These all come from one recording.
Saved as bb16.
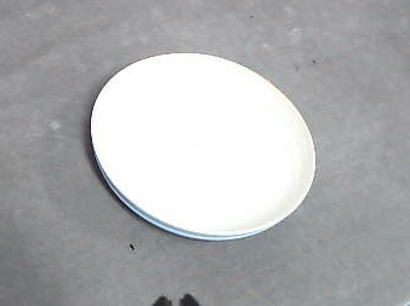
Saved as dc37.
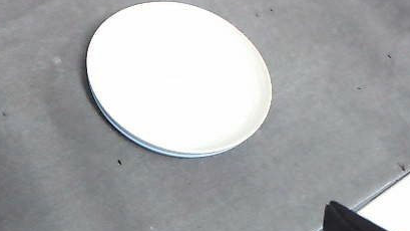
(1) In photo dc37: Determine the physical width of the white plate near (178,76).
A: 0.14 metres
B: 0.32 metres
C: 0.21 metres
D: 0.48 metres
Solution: C: 0.21 metres
